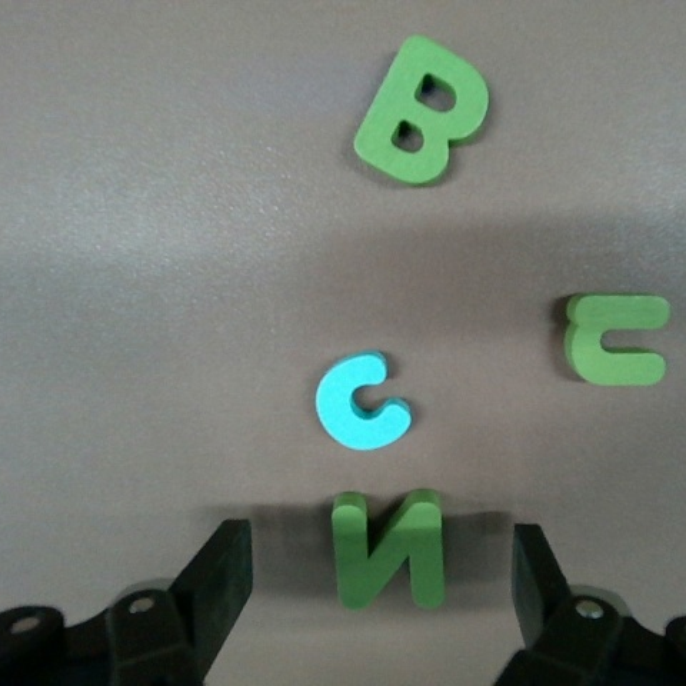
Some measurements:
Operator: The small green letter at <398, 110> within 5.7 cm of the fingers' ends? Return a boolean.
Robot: false
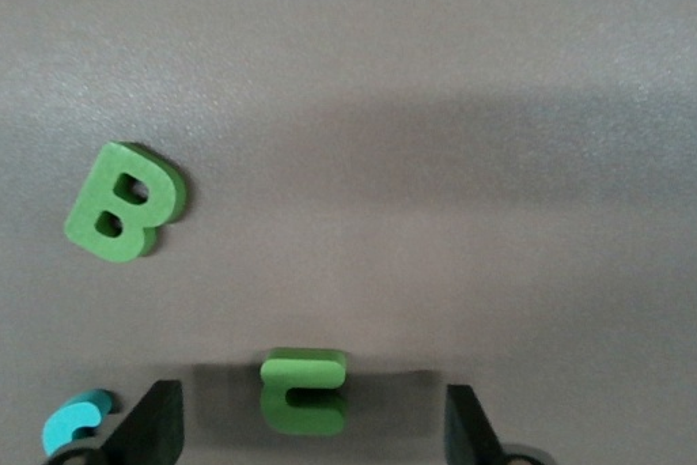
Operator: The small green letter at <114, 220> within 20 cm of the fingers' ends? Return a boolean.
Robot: true
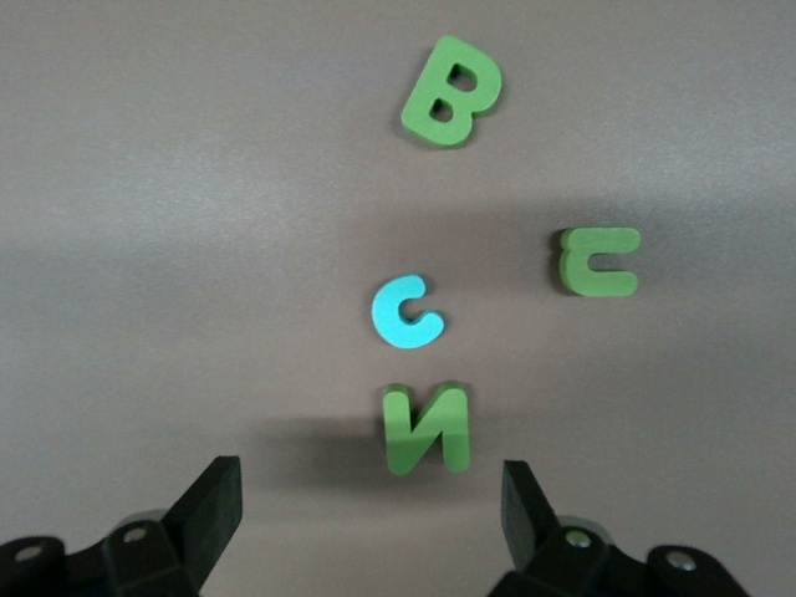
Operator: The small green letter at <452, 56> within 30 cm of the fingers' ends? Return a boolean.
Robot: true
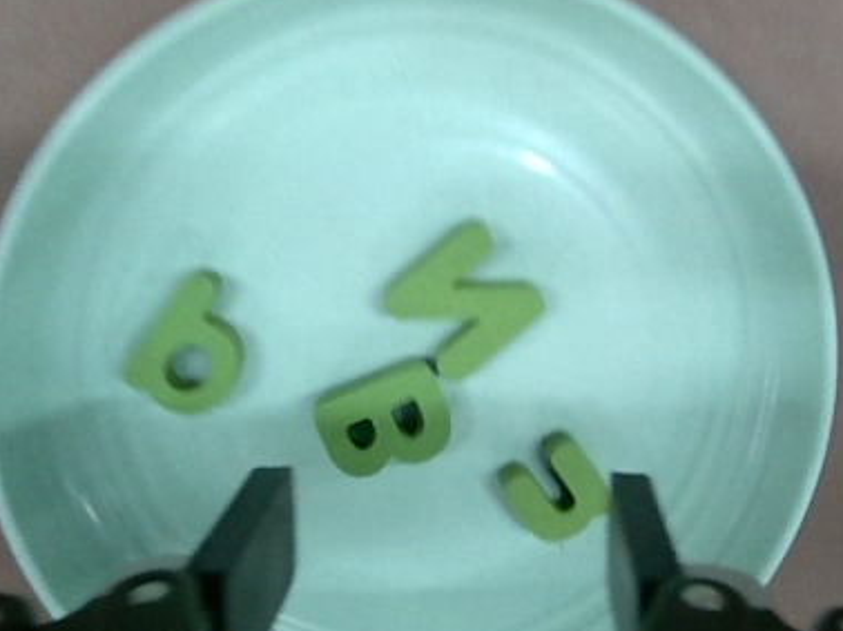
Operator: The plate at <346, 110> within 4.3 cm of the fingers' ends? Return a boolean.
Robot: false
